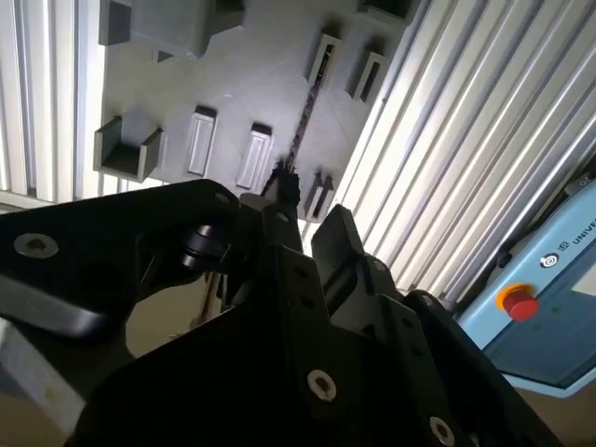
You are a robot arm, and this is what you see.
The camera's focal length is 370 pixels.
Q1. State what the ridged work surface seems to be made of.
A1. Metal, probably aluminium

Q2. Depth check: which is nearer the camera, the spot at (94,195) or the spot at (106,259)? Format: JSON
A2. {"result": "spot at (106,259)"}

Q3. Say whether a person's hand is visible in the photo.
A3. No, there is no person's hand in view.

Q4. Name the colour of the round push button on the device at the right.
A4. Red

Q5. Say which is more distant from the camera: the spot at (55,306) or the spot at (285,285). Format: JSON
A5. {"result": "spot at (285,285)"}

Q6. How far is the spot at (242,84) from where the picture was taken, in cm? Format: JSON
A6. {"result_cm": 28.7}

